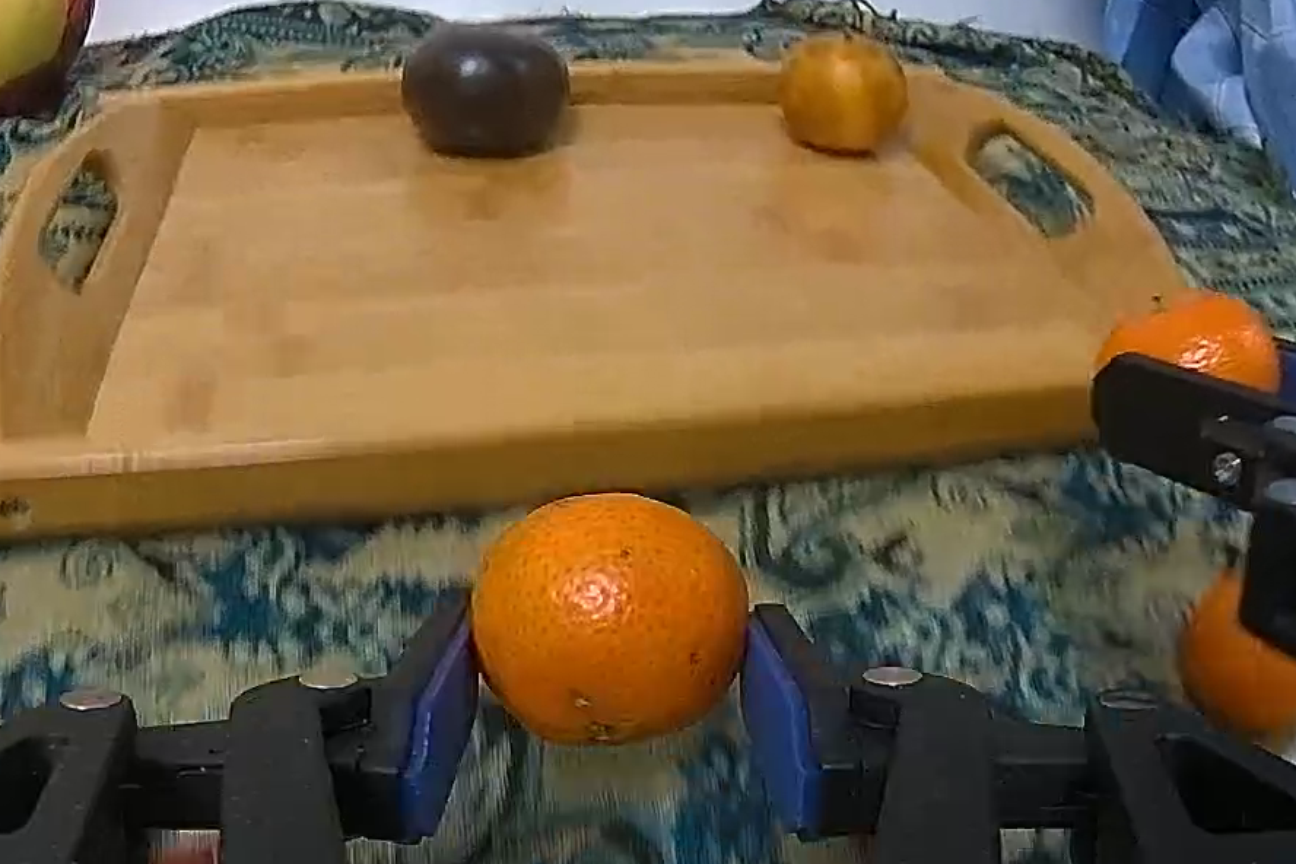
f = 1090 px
In reality, the dark purple fruit is 6.4 cm wide.
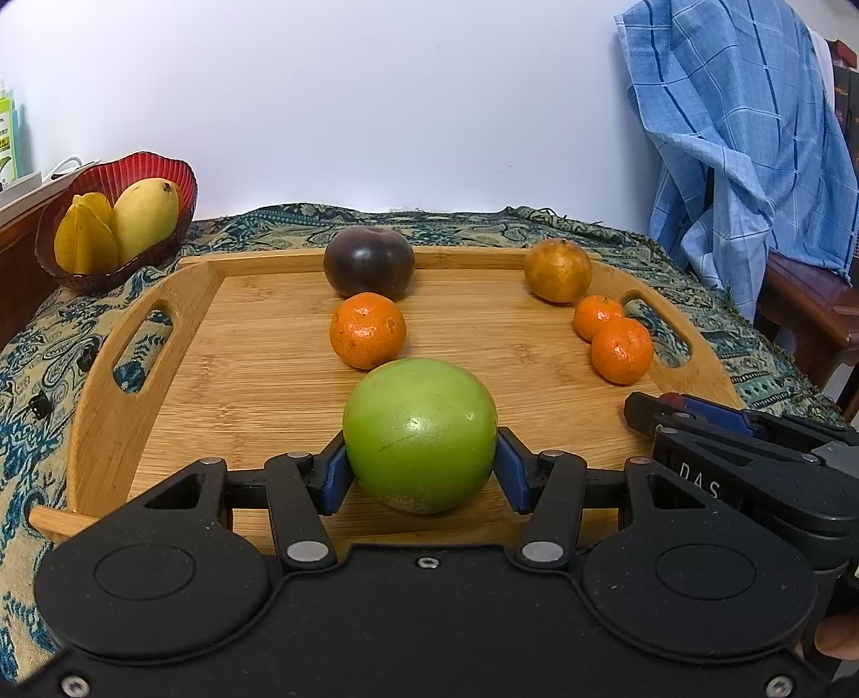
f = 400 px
In reality, the green apple is 4.9 cm wide.
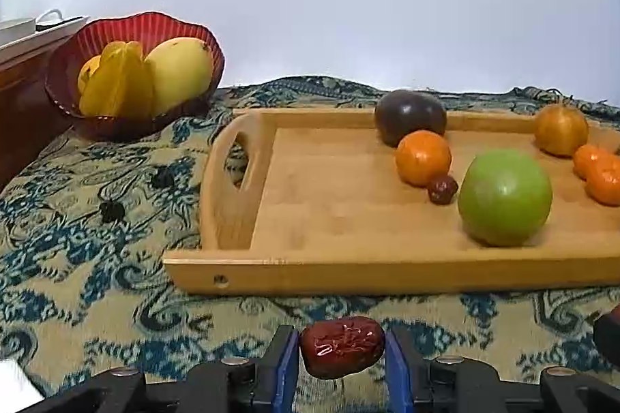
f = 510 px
In reality, the tangerine at [424, 155] is 4.3 cm wide.
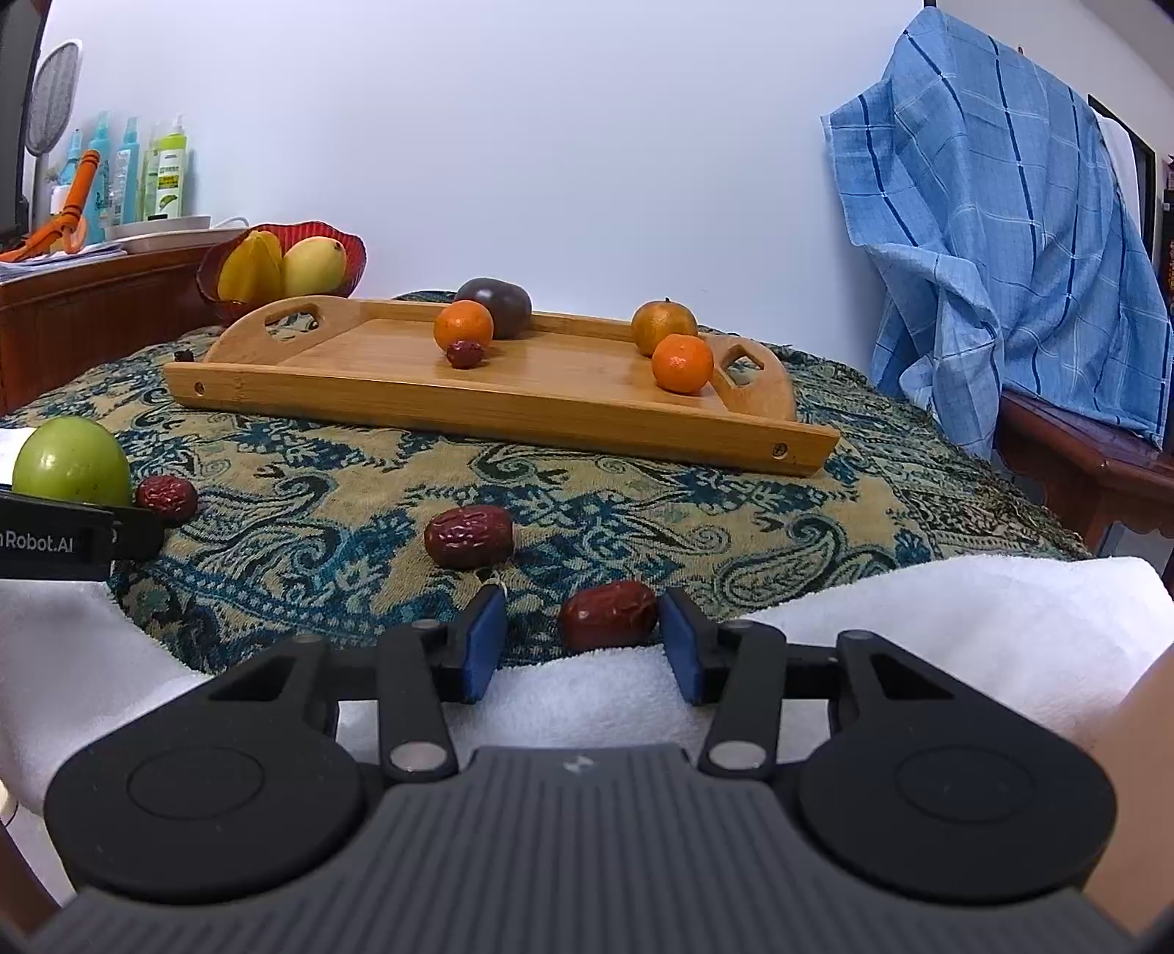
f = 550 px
In reality, the wrinkled red date at [467, 538] is 2.1 cm wide.
